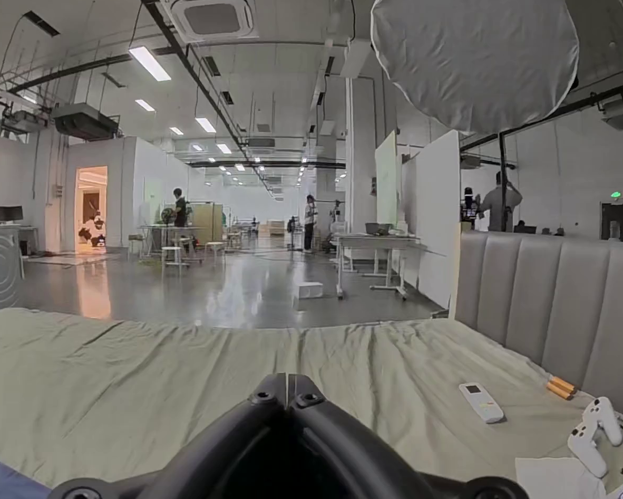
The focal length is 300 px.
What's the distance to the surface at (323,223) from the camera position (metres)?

7.36

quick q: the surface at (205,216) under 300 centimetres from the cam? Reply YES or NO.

NO

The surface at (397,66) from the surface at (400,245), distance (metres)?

2.58

